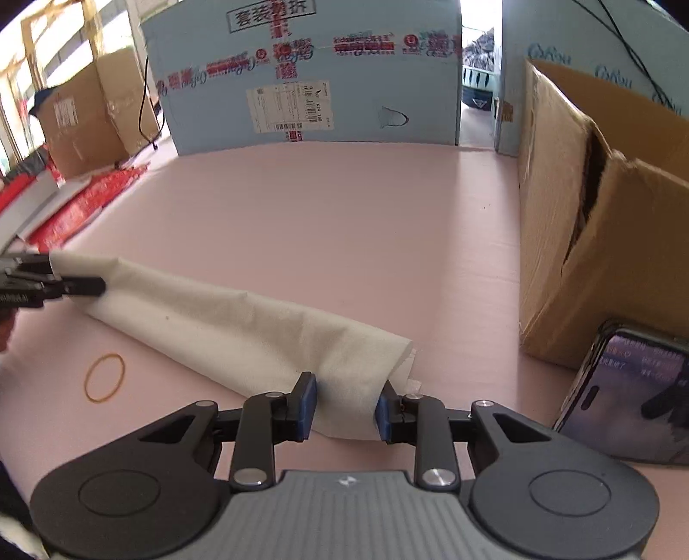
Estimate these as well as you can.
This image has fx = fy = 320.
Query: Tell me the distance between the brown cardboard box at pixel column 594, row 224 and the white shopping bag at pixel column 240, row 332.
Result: 19 cm.
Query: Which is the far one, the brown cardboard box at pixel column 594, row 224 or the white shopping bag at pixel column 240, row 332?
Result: The white shopping bag.
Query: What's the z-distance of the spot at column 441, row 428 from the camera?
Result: 8 cm.
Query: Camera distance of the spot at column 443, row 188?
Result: 30 cm.
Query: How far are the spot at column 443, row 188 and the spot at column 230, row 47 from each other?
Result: 36 cm.
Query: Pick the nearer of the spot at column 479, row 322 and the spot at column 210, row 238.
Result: The spot at column 479, row 322.
